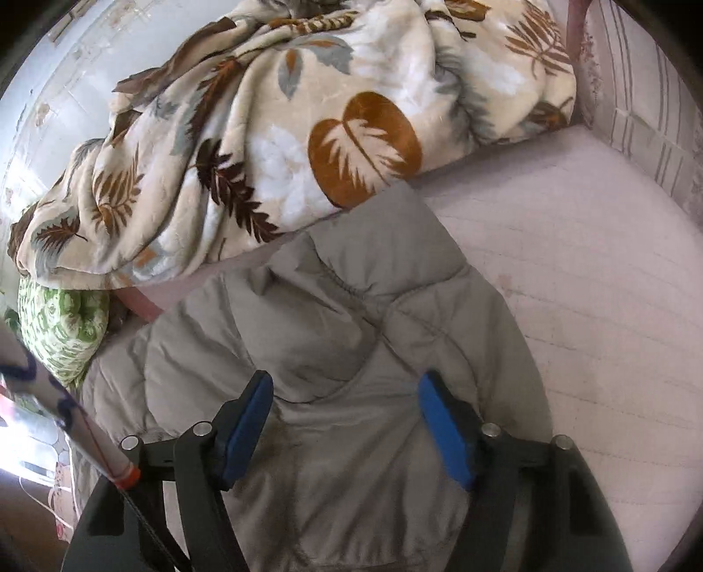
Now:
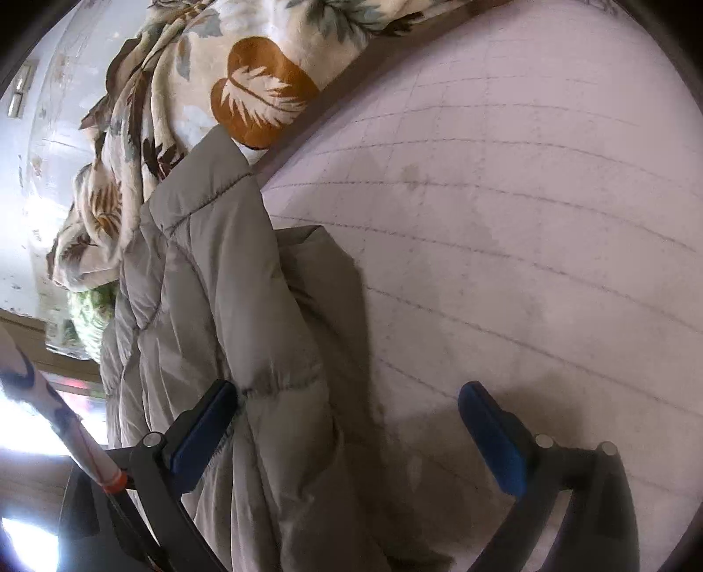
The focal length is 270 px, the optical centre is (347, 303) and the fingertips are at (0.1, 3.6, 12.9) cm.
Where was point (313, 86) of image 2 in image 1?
[417, 169]
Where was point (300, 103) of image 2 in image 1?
[398, 179]
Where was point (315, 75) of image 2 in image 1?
[426, 162]
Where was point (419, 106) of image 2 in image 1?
[502, 222]
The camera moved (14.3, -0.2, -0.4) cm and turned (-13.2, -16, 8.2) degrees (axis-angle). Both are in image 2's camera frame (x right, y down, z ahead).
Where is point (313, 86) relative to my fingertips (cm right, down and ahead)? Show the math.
Same point in image 1: (417, 169)
Lens distortion: too large to triangulate
Depth by eye ≈ 19.3 cm
Right of the camera ≈ -3.2 cm
Down from the camera ≈ -20.6 cm
Offset = (right, down, depth) - fingertips = (-3.2, -20.6, 19.3) - (0.1, 3.6, 12.9) = (-3.3, -24.2, 6.4) cm
Between the fingers? no
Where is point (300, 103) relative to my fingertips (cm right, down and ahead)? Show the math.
Same point in image 1: (398, 179)
Lens distortion: too large to triangulate
Depth by eye ≈ 21.0 cm
Right of the camera ≈ -4.7 cm
Down from the camera ≈ -19.8 cm
Offset = (right, down, depth) - fingertips = (-4.7, -19.8, 21.0) - (0.1, 3.6, 12.9) = (-4.8, -23.4, 8.1) cm
Between the fingers? no
